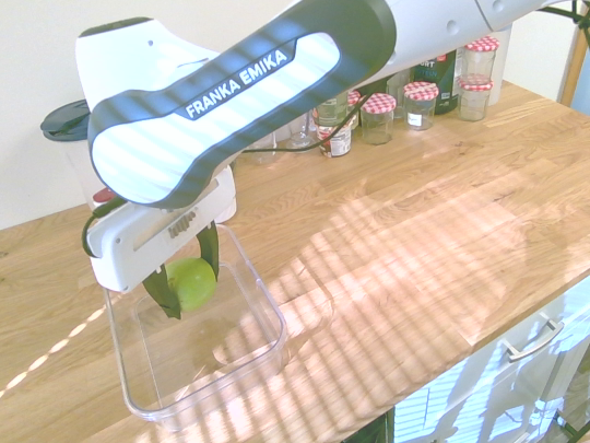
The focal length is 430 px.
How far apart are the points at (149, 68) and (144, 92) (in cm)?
9.4
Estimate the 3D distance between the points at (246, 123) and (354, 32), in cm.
9.4
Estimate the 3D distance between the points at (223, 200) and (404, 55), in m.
0.36
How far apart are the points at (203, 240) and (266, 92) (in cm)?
34.2
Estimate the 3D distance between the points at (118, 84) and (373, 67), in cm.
25.0
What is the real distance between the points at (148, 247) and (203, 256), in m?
0.12
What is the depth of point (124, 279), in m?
0.44
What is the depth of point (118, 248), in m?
0.42
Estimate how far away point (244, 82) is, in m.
0.28
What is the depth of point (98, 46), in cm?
37.3
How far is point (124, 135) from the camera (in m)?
0.30
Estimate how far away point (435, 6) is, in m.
0.27
